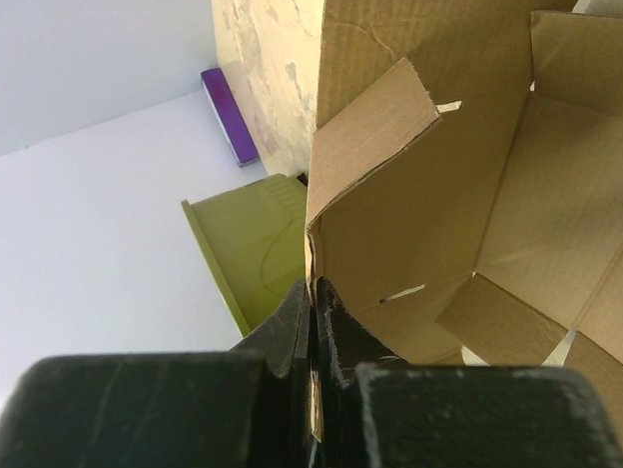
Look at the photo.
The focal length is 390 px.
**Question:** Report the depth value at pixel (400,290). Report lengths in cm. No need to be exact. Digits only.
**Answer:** 20

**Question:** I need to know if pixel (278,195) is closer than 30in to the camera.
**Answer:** Yes.

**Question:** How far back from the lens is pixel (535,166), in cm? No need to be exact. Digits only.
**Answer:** 17

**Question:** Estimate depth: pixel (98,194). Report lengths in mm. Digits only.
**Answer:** 748

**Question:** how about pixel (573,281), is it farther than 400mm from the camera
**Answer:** No.

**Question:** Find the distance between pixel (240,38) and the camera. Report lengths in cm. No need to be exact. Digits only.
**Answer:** 56

